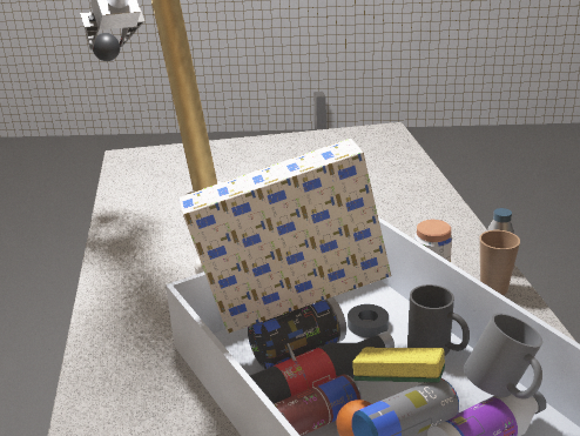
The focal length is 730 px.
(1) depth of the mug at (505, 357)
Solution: About 935 millimeters.
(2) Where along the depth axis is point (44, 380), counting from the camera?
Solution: About 2234 millimeters.
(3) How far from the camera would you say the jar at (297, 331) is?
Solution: About 1089 millimeters.
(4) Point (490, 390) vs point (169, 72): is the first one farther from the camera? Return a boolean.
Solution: False
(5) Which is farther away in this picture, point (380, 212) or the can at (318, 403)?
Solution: Point (380, 212).
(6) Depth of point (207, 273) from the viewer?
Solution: About 1028 millimeters.
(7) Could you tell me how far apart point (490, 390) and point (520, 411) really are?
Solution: About 47 millimeters.
